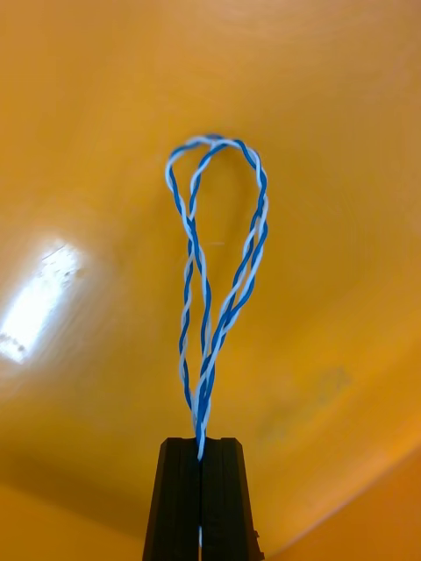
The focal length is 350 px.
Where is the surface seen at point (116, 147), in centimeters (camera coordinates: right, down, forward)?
(-2.8, -4.3, 11.1)

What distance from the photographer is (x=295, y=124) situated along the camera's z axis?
10.9 centimetres

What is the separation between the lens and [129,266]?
0.418ft

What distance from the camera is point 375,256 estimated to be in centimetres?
12.8

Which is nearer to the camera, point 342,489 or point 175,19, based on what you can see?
point 175,19

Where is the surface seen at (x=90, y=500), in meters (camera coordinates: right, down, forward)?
(-0.059, 0.115, 0.179)

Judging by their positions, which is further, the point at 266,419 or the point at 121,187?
the point at 266,419

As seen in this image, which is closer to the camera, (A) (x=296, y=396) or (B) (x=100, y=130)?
(B) (x=100, y=130)

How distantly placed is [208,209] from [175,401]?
0.286ft

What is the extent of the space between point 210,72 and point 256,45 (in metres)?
0.01

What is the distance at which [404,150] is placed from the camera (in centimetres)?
11.3

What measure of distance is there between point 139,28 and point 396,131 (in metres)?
0.09

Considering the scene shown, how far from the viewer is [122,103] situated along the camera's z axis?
106mm

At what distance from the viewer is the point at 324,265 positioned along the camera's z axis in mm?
129

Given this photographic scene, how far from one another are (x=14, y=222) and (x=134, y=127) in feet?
0.17

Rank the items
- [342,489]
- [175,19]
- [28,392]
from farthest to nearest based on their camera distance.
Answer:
[342,489] > [28,392] > [175,19]

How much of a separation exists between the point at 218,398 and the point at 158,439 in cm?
3.8

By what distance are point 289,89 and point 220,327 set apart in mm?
86

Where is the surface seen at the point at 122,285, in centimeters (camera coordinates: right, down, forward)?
(-3.0, 0.2, 13.0)

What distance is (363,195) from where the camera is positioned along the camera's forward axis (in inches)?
4.67

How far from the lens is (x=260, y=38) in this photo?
0.10 m

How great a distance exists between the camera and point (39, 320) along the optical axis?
0.14 meters

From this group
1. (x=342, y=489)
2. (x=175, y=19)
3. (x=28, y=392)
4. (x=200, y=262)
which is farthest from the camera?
(x=342, y=489)
